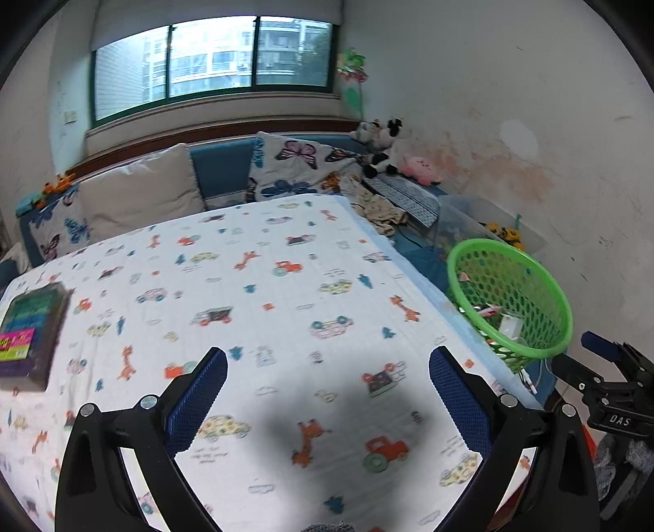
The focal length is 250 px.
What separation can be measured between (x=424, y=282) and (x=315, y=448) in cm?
28.9

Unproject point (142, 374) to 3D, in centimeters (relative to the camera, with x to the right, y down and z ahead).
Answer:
(-21.2, 11.0, 21.9)

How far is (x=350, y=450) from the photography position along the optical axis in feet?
0.62

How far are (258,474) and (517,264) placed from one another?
0.56m

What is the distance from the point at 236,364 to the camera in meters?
0.25

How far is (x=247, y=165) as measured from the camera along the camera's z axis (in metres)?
1.11

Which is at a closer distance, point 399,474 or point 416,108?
point 399,474

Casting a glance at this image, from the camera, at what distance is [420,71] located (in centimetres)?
95.9

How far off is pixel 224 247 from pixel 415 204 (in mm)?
944

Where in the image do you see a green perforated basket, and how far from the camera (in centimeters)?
(510, 295), 44.5 centimeters

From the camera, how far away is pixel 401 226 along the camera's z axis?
1164mm

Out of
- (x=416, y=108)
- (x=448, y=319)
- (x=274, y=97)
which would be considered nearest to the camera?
(x=448, y=319)

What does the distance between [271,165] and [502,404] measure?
48.00 inches

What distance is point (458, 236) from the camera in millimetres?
847

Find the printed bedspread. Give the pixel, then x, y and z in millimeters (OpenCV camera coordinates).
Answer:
[254, 310], at (-93, 41, 314)

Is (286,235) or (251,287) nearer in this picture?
(251,287)

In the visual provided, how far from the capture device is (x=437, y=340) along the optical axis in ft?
0.97

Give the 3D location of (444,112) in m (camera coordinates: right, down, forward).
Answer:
(0.597, -0.840, 0.969)

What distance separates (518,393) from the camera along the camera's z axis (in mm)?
224
